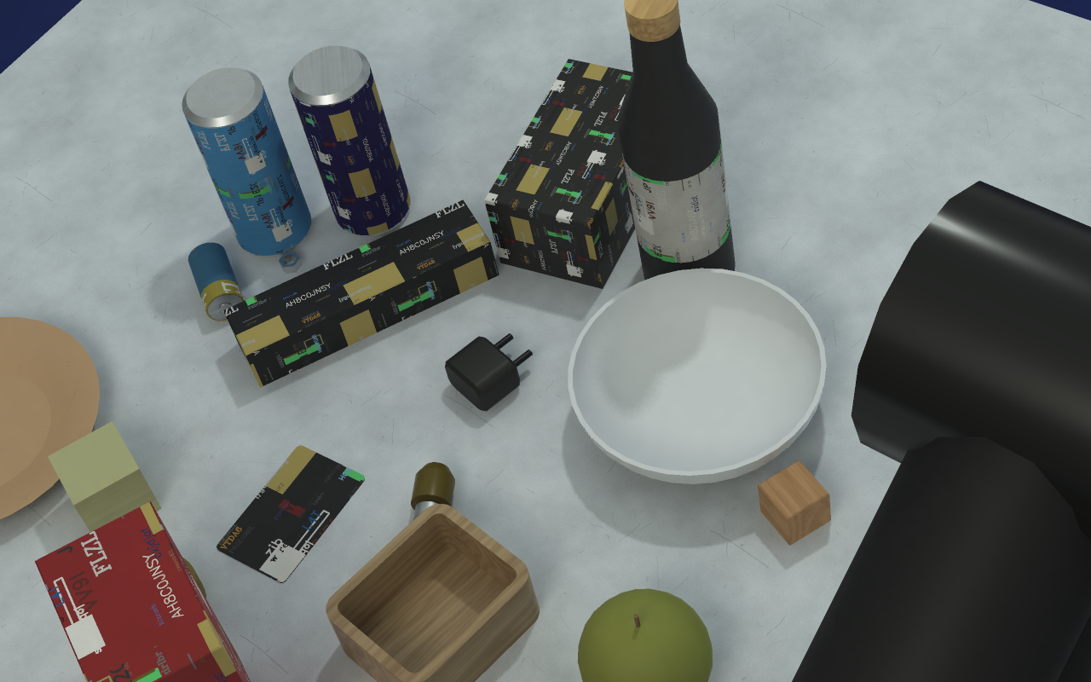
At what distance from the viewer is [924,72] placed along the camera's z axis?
132.3 cm

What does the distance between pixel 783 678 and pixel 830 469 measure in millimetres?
140

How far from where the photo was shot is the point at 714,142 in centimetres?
113.8

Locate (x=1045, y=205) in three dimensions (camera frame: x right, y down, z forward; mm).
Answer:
(321, -87, 1235)

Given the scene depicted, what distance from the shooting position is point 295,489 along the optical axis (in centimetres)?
118.5

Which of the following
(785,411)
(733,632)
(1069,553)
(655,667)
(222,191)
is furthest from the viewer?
(222,191)

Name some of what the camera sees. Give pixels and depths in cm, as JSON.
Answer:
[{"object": "tray", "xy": [434, 603], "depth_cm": 111.8}, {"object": "cube", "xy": [794, 502], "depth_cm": 109.2}]

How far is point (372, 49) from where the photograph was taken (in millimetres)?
1423

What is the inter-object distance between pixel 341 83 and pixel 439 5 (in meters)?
0.255

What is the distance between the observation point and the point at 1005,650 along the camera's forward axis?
606 mm

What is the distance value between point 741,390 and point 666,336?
62 mm

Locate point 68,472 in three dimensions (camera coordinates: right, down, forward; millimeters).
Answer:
(-289, 80, 1165)

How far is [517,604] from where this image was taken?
1.077 meters

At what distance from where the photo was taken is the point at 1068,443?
0.597 meters

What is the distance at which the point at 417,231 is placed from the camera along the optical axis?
125.5 centimetres

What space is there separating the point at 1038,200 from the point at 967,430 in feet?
2.158

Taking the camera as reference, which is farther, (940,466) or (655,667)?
(655,667)

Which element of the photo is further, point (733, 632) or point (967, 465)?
point (733, 632)
